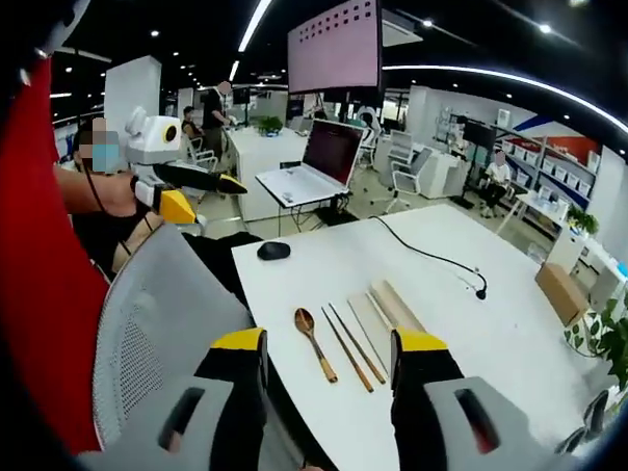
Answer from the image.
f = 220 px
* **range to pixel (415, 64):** 350.1 centimetres
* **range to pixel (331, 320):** 46.0 centimetres
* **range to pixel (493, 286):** 54.6 centimetres
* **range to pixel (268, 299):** 50.0 centimetres
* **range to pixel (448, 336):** 40.9 centimetres
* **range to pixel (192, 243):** 84.1 centimetres
